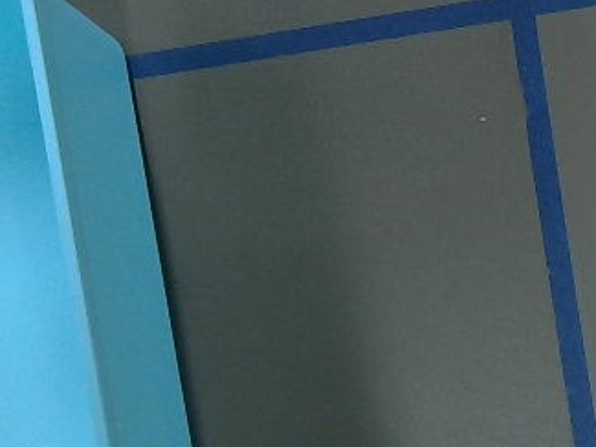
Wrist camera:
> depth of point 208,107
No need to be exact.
about 36 cm
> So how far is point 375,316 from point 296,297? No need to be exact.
about 3 cm
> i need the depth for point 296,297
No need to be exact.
about 36 cm
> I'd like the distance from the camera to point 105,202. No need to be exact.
about 30 cm
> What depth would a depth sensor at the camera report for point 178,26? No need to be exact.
about 36 cm
